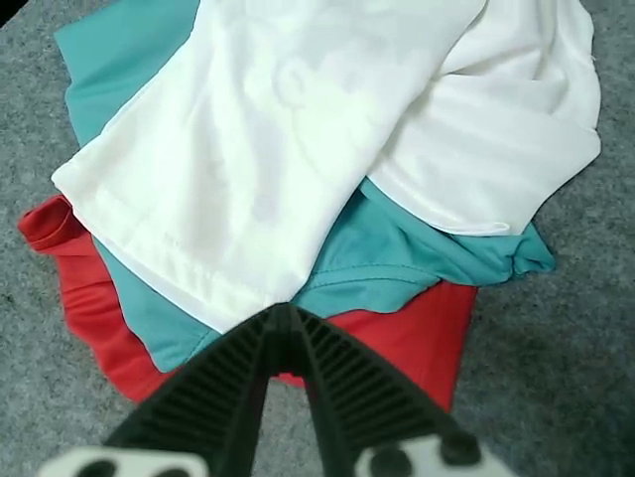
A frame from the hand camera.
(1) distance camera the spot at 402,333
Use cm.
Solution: Approximately 24.1 cm.
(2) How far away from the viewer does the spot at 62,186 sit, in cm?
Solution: Around 22.2 cm.
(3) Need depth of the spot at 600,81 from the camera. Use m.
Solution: Its depth is about 0.262 m.
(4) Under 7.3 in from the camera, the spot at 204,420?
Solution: yes
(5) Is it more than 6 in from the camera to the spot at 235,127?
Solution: yes
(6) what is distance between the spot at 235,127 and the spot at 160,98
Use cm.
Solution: The distance is about 4.6 cm.
